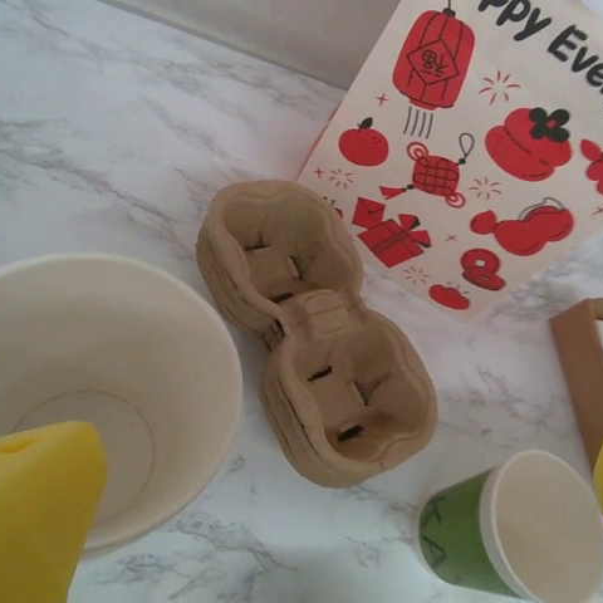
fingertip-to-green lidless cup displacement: 0.11 meters to the right, 0.23 meters down and 0.15 meters forward
